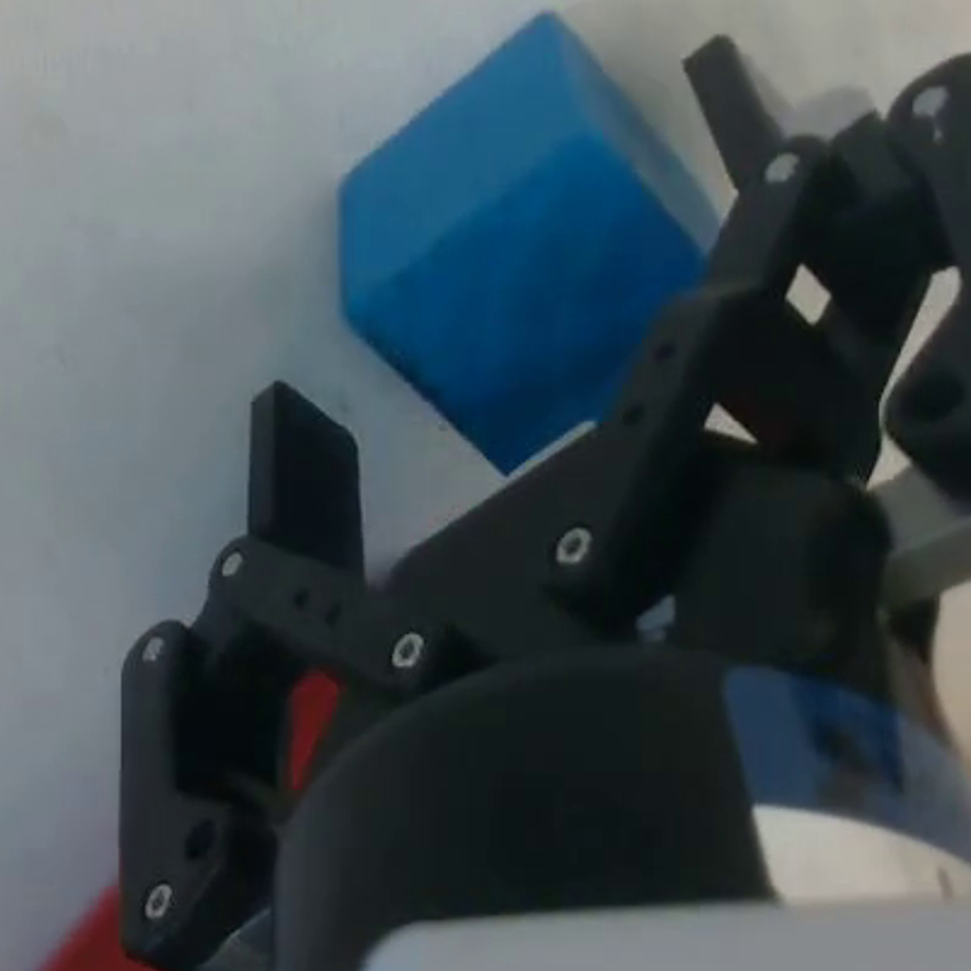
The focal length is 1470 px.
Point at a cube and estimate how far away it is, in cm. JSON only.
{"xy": [524, 274], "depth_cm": 23.4}
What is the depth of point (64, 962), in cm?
39.6
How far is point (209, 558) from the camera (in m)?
0.327
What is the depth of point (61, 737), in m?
0.362
